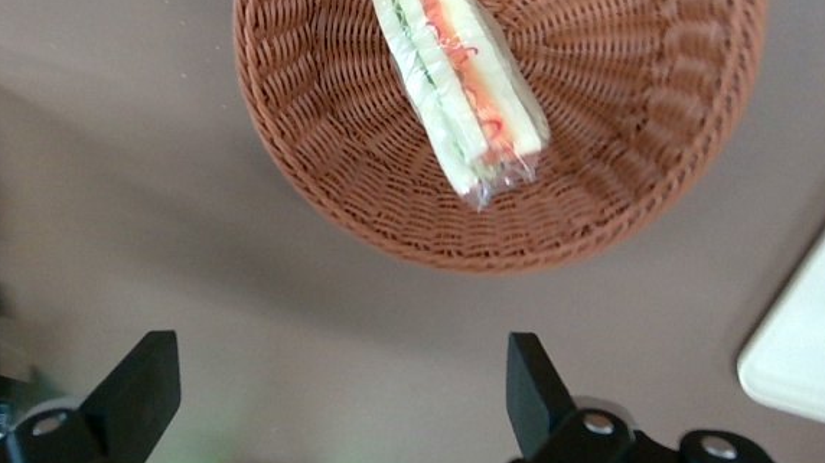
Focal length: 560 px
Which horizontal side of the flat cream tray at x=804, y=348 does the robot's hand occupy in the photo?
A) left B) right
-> A
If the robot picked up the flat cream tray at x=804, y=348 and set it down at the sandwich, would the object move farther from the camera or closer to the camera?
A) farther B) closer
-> B
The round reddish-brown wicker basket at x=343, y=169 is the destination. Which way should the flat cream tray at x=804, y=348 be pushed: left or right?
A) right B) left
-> B
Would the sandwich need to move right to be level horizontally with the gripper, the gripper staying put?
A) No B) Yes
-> A
